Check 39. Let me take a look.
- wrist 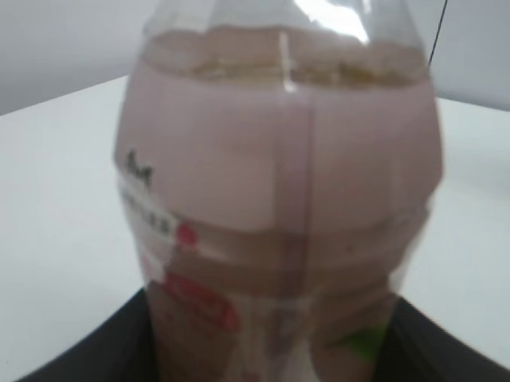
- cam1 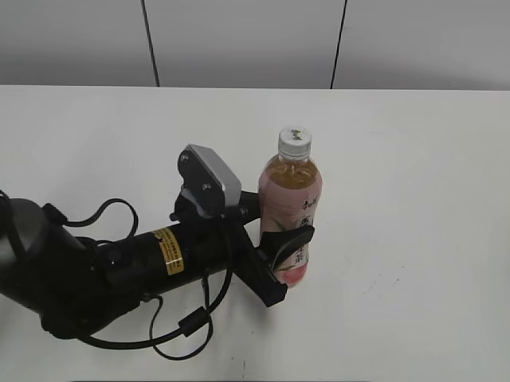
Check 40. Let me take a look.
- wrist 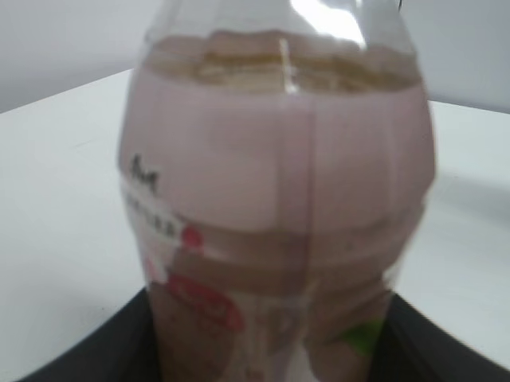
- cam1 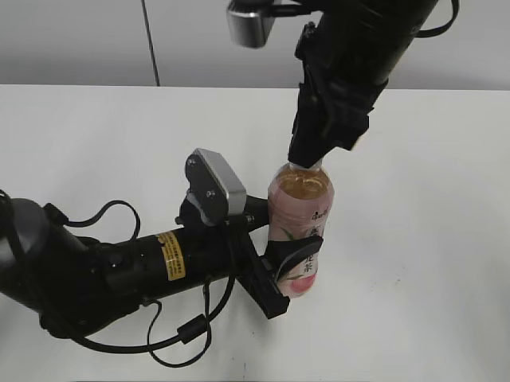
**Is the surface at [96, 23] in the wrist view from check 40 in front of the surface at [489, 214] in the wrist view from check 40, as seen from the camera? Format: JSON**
{"answer": false}

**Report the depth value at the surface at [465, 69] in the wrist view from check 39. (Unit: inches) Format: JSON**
{"answer_in": 17.8}

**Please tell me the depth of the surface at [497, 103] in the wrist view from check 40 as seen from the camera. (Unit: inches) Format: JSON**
{"answer_in": 16.9}

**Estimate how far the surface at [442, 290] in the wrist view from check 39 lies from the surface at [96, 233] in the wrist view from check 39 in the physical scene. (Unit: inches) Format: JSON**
{"answer_in": 9.0}

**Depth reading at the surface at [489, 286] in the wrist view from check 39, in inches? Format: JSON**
{"answer_in": 9.5}

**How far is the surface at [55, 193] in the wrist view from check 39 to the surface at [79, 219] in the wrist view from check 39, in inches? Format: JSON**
{"answer_in": 1.6}

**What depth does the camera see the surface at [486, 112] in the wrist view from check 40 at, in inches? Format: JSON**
{"answer_in": 16.6}

